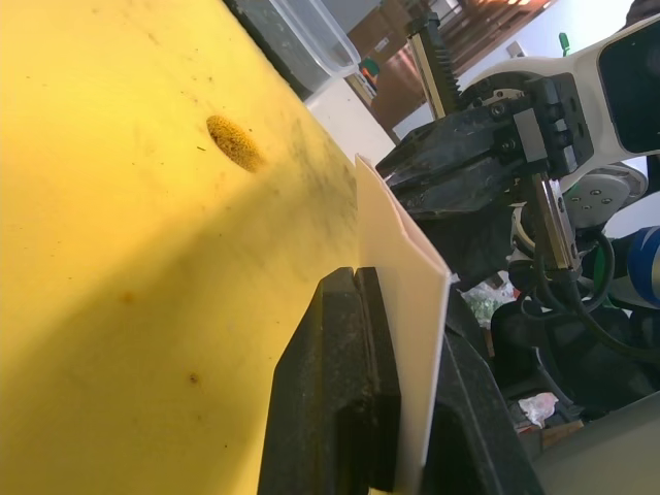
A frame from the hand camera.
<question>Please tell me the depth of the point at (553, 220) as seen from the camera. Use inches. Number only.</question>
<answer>6.2</answer>
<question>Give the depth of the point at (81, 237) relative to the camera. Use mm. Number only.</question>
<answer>139</answer>
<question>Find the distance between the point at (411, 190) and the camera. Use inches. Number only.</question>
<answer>4.6</answer>
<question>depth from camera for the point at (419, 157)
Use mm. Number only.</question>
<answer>117</answer>
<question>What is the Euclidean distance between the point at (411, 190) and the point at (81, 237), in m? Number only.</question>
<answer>0.112</answer>
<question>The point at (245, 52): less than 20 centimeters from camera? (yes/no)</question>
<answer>No</answer>
